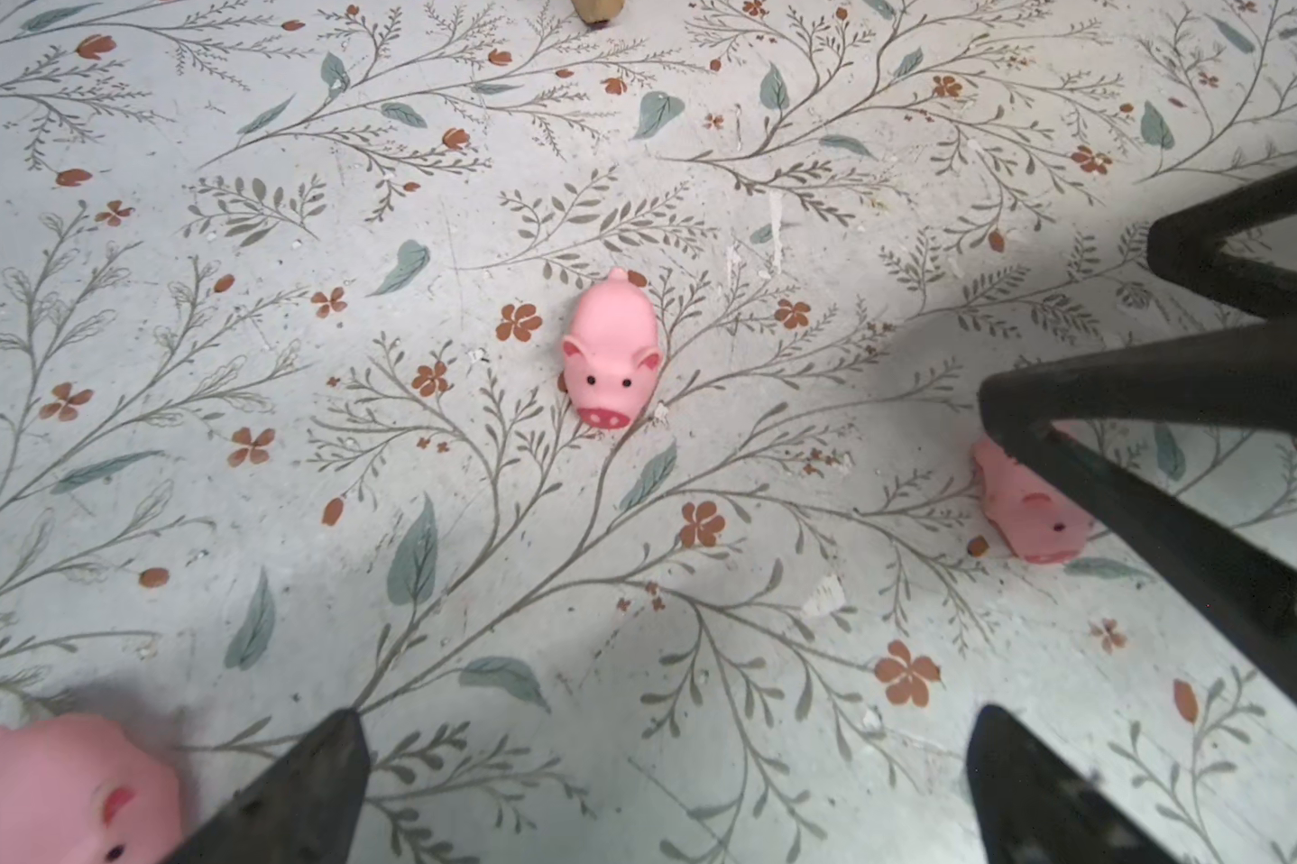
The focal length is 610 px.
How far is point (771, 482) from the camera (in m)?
0.206
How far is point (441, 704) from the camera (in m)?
0.169
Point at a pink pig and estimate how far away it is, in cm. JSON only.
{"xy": [614, 356], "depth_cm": 19.3}
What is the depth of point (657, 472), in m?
0.204
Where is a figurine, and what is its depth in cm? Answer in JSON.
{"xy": [1041, 521], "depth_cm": 18.7}
